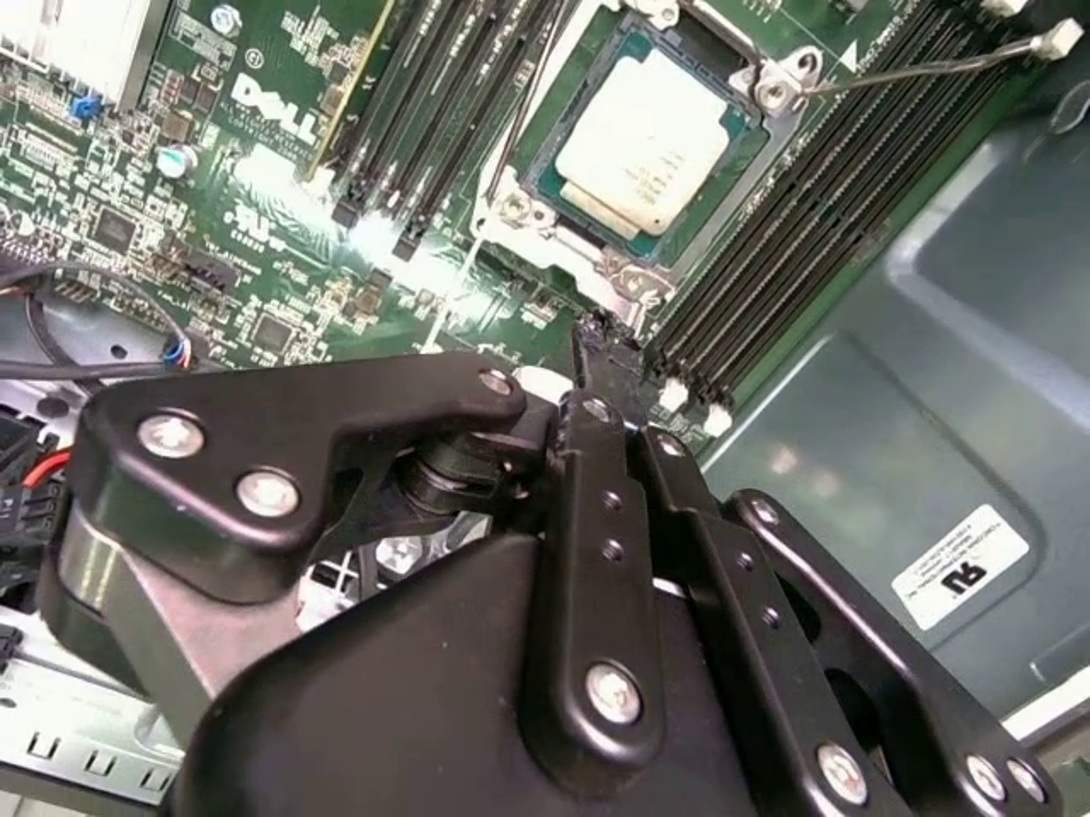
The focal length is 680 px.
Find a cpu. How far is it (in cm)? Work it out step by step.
Position in the image: (644, 148)
Endpoints: (601, 202), (694, 78)
Apparent size = √((694 − 601)² + (202 − 78)²) = 155 px
Real size ≈ 4.4 cm
Distance from the camera = focal length × real size / apparent size = 680 × 4.4 / 155 = 19.3 cm
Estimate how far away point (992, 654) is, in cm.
13.8
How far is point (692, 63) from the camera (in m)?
0.196
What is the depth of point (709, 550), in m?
0.096
